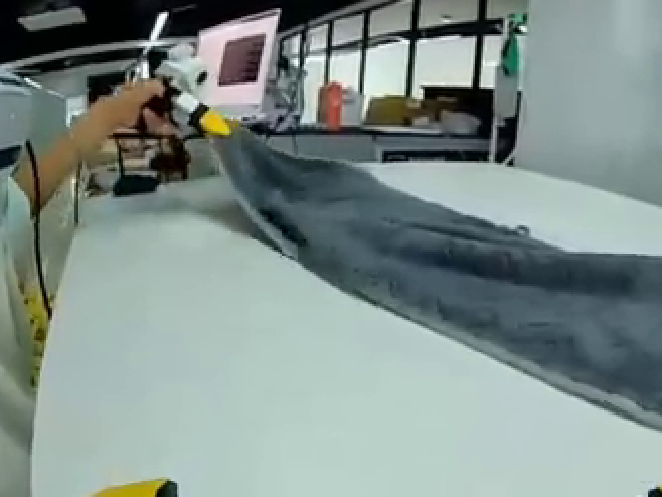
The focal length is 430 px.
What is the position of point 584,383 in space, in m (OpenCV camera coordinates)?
(0.143, 0.076, 0.201)

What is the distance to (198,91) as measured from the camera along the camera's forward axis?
0.618 meters

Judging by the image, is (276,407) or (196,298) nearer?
(276,407)

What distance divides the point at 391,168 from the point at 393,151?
5.028 ft

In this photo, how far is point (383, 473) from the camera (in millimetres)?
164

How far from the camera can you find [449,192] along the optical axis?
2.511 feet

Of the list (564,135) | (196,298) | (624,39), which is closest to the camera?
(196,298)

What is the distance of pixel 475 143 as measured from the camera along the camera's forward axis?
2.751 meters

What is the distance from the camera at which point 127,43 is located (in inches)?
225.77

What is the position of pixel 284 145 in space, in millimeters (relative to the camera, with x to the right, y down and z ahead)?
(-253, -536, 2175)

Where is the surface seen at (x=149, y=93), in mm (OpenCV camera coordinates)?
(-280, -234, 570)

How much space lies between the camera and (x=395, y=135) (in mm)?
2485

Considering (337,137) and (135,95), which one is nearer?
(135,95)

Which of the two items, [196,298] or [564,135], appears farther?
[564,135]

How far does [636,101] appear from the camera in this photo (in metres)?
2.086

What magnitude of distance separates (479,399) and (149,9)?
3.775 ft

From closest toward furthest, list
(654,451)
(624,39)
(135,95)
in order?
(654,451), (135,95), (624,39)

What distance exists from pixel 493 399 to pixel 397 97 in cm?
321.7

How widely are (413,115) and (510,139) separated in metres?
0.751

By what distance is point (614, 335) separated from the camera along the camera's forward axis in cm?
24.5

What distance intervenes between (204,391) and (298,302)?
0.122 meters

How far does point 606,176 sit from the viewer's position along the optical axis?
2.346 m

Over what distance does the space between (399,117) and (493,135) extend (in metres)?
0.772
